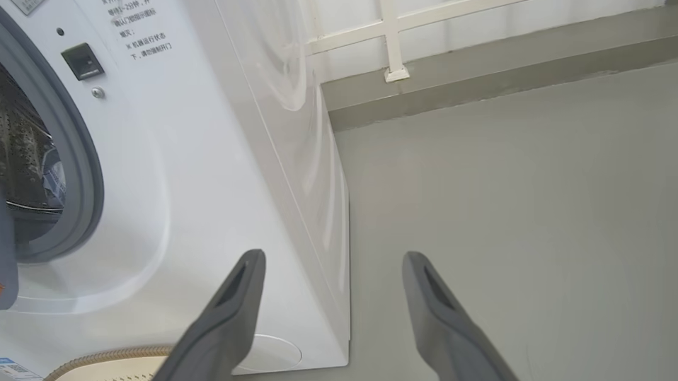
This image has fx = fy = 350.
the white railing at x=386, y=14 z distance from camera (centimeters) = 92.4
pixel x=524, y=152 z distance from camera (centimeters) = 73.1
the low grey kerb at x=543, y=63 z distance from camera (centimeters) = 89.6
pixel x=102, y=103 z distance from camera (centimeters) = 24.8
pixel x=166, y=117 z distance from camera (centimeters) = 23.7
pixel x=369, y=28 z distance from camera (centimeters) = 93.8
